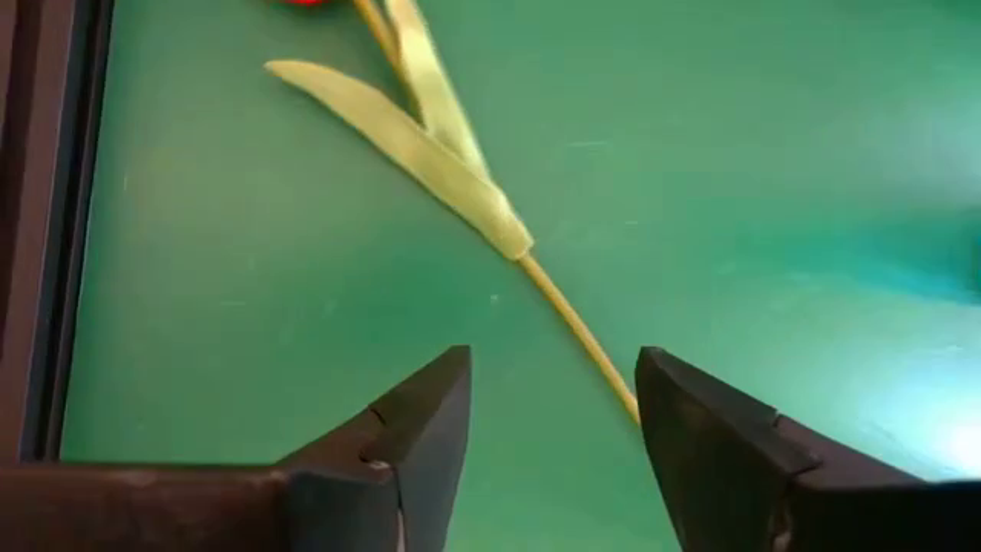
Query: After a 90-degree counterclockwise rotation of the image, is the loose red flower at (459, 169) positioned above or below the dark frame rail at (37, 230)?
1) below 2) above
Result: 2)
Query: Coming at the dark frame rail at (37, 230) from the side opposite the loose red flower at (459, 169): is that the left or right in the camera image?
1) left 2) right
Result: 1)
